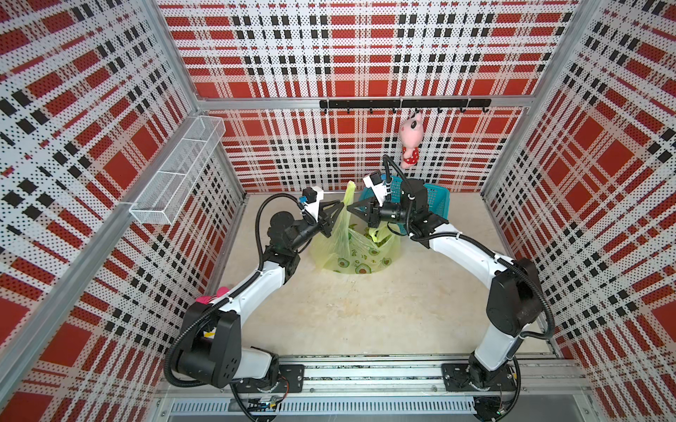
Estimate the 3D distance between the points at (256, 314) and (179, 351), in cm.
42.4
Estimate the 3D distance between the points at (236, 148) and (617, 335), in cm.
137.4
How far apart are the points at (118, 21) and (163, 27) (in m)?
0.130
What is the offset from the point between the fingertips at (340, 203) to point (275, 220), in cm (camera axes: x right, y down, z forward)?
-15.0, 5.0, -14.0
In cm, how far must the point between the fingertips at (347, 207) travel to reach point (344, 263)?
22.8
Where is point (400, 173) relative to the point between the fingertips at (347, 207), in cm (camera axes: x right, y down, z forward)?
12.3, -7.0, -18.1
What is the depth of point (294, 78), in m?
0.863
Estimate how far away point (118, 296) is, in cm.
62.1
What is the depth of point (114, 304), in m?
0.612
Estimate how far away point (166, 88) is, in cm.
79.4
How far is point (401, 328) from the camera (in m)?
0.851
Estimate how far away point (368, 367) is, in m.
0.780
